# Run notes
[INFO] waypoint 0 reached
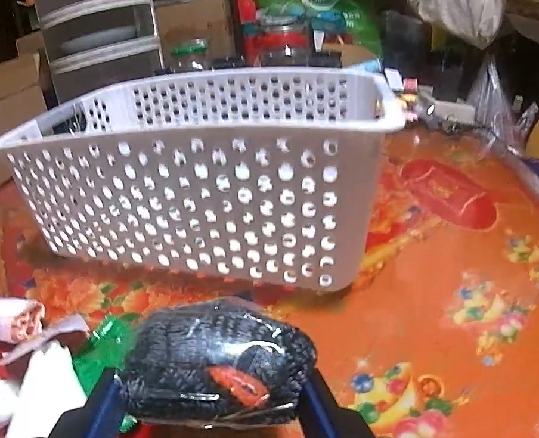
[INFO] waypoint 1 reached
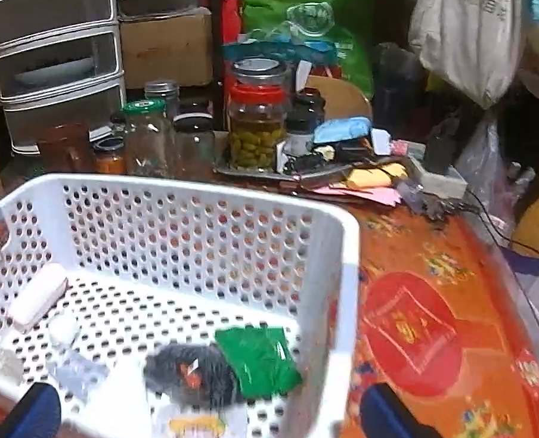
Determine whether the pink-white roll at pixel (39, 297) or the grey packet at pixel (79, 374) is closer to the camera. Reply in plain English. The grey packet is closest.
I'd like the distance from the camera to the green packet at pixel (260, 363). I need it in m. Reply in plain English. I'd estimate 0.260 m.
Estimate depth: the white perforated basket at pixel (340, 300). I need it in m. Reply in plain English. The white perforated basket at pixel (340, 300) sits about 0.191 m away.
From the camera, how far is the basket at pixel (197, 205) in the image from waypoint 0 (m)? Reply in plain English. About 0.213 m from the camera.
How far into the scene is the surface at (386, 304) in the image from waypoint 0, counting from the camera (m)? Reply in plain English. About 0.242 m.
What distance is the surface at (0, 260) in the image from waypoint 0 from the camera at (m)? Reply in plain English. About 0.306 m from the camera.
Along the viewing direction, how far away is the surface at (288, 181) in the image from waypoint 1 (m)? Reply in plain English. It's about 0.562 m away.
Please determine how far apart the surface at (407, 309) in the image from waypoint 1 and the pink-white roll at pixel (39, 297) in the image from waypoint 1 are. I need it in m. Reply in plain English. Just about 0.379 m.
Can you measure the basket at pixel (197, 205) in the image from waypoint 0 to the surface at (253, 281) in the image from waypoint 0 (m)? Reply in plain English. About 0.081 m, straight-line.
